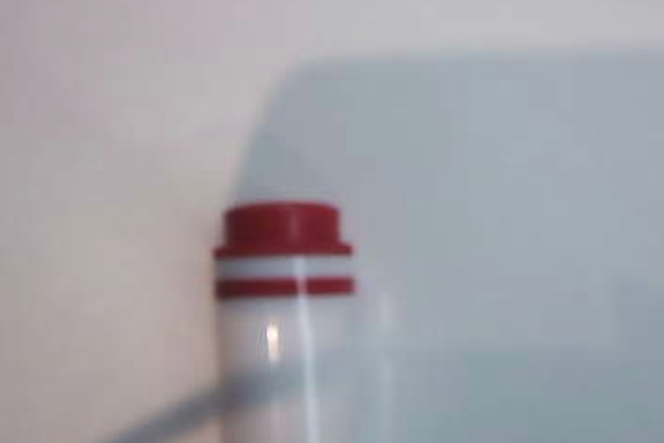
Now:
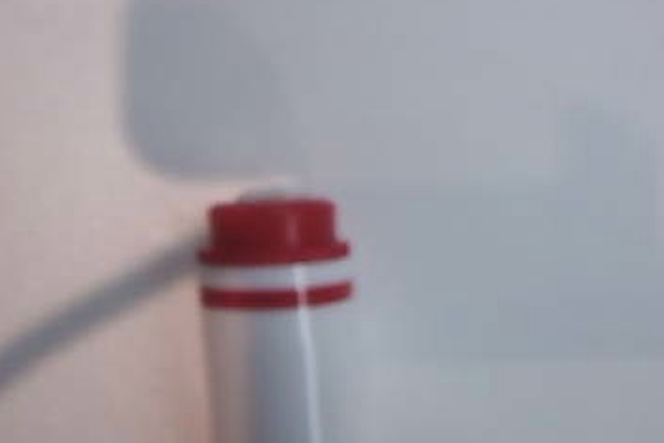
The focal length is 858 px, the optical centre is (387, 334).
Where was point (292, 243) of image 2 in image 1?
moved
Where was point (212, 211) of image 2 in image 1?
moved
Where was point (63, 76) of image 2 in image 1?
out of view
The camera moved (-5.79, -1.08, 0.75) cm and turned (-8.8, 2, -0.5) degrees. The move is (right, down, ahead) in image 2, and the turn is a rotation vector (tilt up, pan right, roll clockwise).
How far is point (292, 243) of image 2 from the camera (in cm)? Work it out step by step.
In image 1: it moved, so can't triangulate
Depth ≈ 7.7 cm
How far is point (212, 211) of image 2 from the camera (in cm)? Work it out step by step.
In image 1: it moved, so can't triangulate
Depth ≈ 7.8 cm
